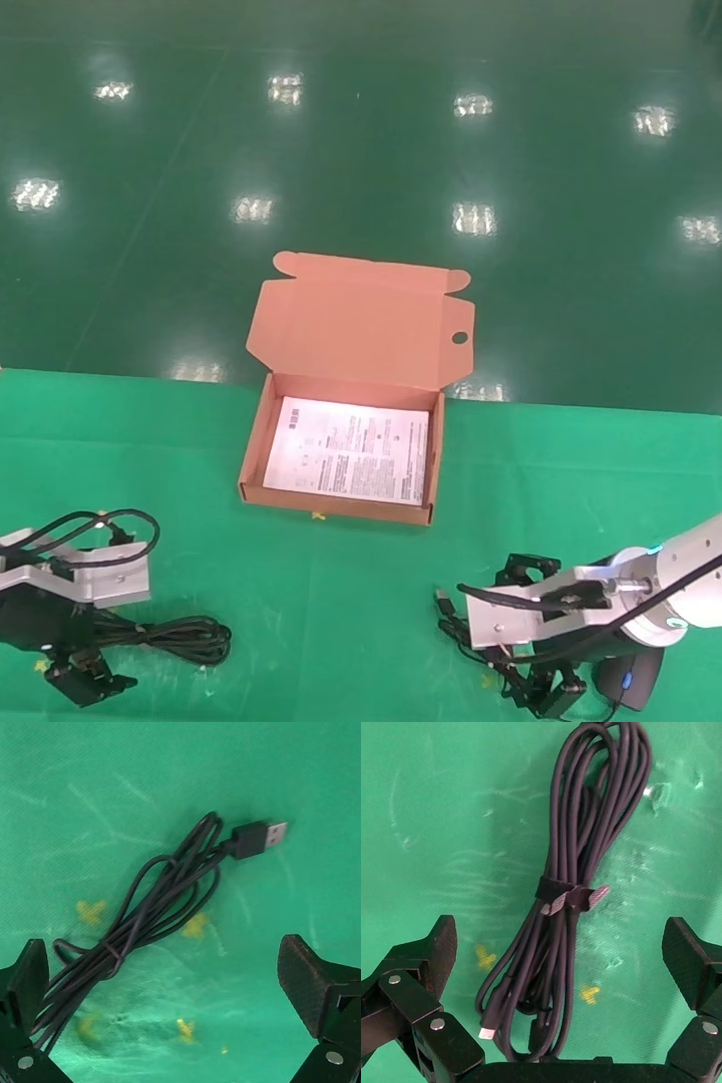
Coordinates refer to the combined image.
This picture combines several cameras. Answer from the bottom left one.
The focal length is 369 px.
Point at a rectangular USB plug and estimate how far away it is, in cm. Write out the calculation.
Position in the image: (259, 836)
Edge pixels: (253, 822), (262, 852)
Size in the image = sqrt((262 - 253)**2 + (852 - 822)**2) = 31 px
Physical size ~ 1.6 cm
Distance = focal length * physical size / size in the image = 369 * 1.6 / 31 = 19.0 cm
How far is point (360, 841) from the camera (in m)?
0.203
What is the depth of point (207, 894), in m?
0.189
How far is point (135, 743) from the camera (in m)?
0.175
